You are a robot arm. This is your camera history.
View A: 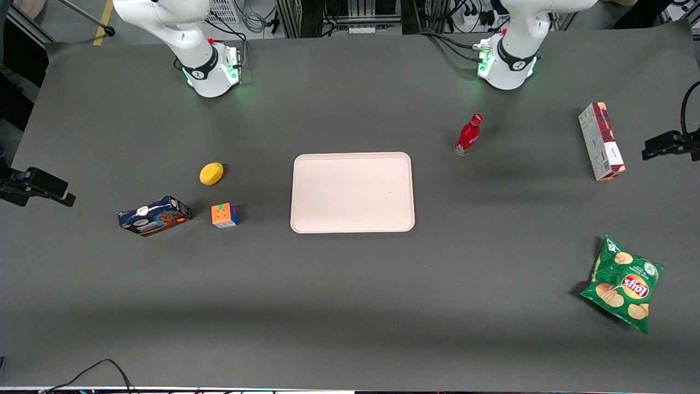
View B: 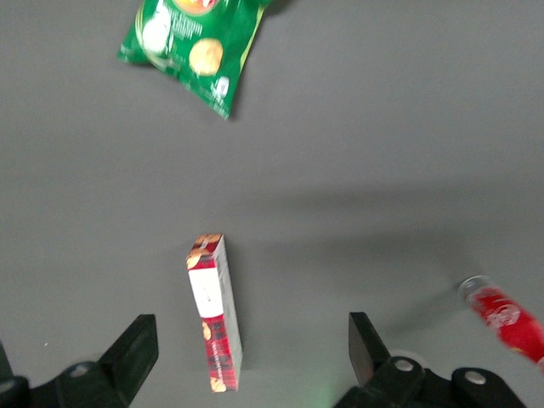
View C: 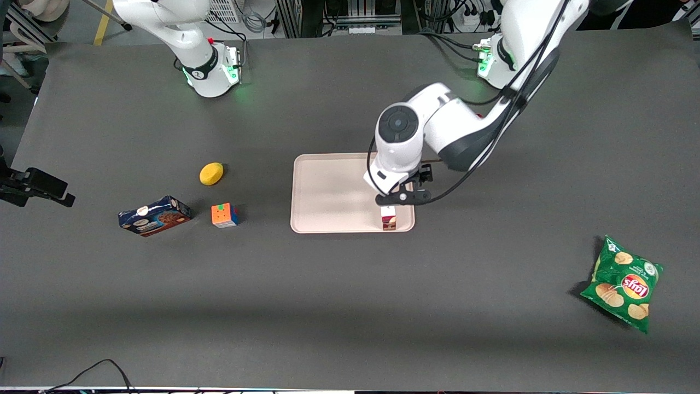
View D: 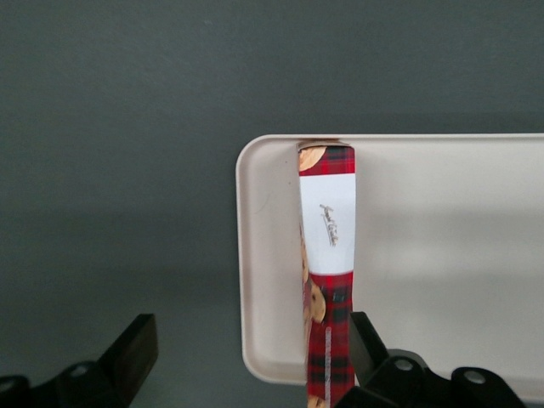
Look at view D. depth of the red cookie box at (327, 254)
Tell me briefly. Somewhere near 0.222 meters.
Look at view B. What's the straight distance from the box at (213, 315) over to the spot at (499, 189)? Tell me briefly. Roughly 0.466 meters in a straight line.
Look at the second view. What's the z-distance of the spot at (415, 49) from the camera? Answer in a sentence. It's 0.443 meters away.
